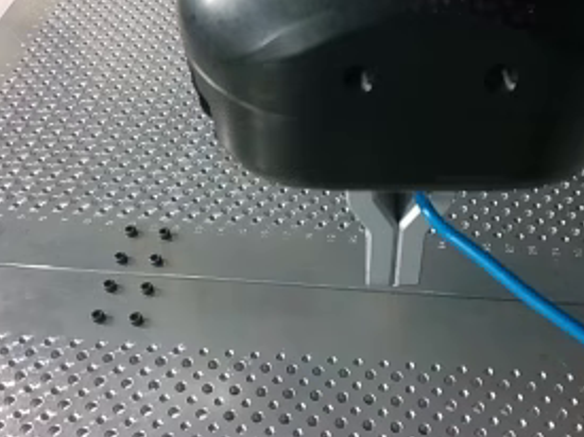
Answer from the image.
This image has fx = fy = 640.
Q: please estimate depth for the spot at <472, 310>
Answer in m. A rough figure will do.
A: 0.52 metres.
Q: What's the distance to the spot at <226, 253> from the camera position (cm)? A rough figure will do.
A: 57 centimetres.
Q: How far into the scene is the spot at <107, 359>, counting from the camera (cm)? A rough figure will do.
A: 51 centimetres.
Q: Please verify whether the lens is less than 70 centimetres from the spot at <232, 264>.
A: Yes.
